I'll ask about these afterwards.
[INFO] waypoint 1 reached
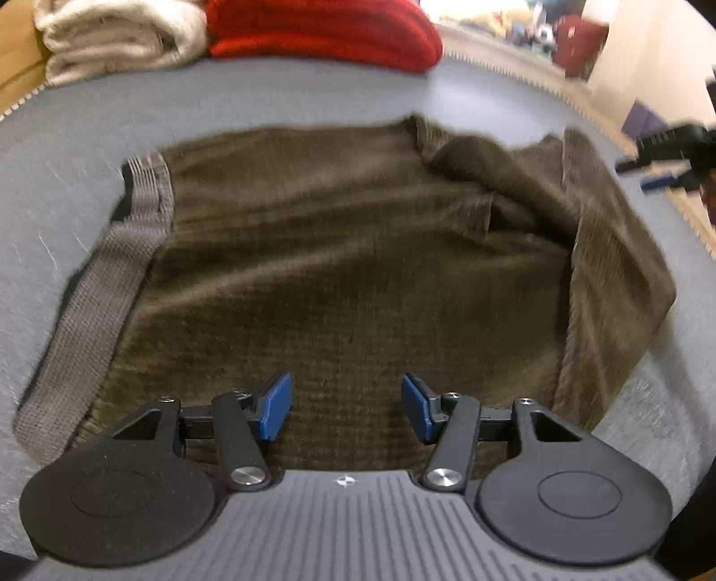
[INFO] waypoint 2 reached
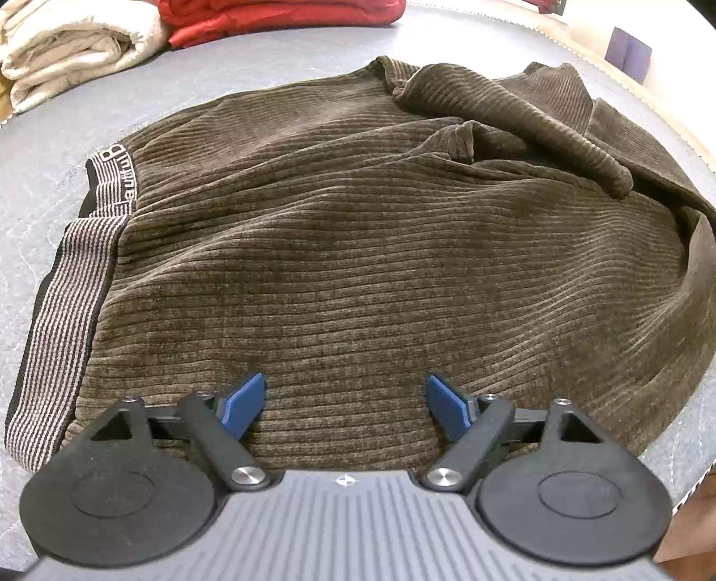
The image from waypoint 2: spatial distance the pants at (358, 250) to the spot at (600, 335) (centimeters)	16.5
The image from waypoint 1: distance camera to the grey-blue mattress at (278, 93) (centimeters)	47.4
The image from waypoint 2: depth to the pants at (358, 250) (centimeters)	18.7
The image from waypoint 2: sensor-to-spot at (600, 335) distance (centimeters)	17.3
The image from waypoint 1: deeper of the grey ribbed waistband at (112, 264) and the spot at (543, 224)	spot at (543, 224)
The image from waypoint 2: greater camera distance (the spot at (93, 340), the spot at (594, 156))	spot at (594, 156)
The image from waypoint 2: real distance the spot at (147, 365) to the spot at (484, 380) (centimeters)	16.9
